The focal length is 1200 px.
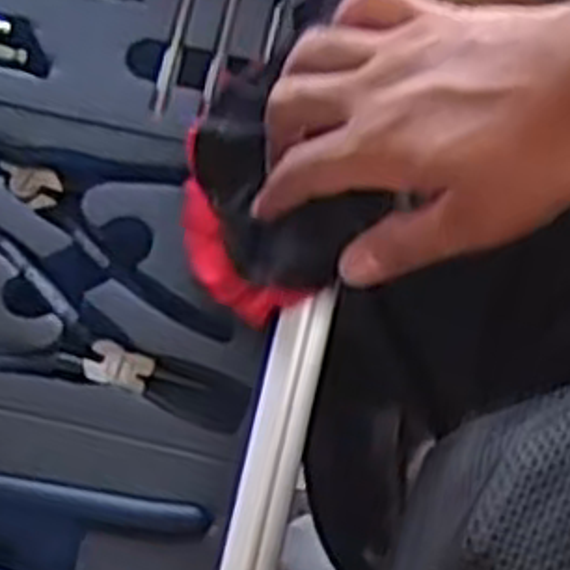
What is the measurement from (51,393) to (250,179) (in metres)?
0.133

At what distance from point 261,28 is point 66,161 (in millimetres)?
118

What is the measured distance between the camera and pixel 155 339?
0.539 meters

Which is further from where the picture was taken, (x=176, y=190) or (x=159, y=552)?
(x=176, y=190)

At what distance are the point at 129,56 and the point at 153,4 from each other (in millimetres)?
31

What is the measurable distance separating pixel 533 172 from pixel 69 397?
223 mm

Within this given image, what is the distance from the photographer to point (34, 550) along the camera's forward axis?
502 millimetres

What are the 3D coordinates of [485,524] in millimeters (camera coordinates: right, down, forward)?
(60, 72, 354)

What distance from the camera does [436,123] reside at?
45.4 centimetres

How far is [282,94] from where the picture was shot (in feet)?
1.662

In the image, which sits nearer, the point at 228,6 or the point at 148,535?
the point at 148,535

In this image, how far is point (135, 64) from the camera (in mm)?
593

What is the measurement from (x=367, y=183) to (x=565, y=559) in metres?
0.188

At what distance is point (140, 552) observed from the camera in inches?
19.69

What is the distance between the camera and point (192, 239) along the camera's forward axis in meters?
0.550

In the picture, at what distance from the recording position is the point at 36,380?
53.0cm

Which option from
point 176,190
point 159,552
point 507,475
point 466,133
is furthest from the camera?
point 176,190

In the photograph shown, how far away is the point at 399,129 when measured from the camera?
0.461m

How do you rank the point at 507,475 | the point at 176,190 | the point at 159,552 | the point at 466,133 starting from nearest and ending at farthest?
the point at 507,475 < the point at 466,133 < the point at 159,552 < the point at 176,190

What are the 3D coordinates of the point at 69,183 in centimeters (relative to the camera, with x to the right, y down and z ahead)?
(-10.4, -4.9, 58.4)

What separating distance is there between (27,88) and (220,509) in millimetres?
229

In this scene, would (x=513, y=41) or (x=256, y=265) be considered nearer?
(x=513, y=41)

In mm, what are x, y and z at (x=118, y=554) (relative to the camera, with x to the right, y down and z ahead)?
(-71, 114, 500)
